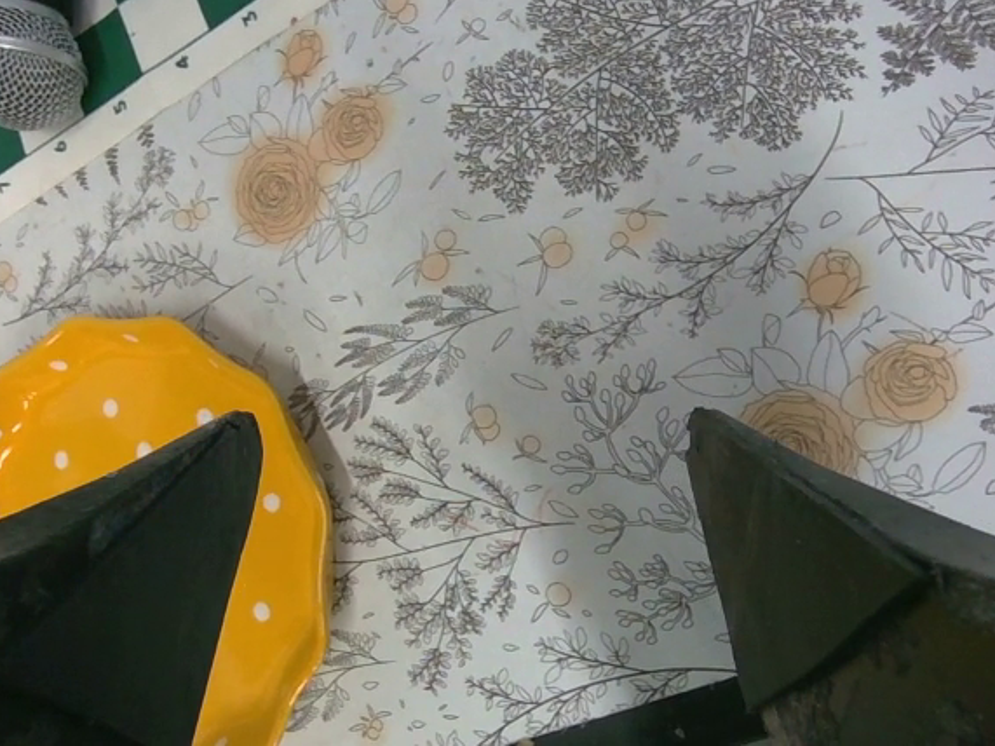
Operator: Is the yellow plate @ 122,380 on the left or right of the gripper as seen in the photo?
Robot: Left
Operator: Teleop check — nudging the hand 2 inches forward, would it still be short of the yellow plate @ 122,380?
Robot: Yes
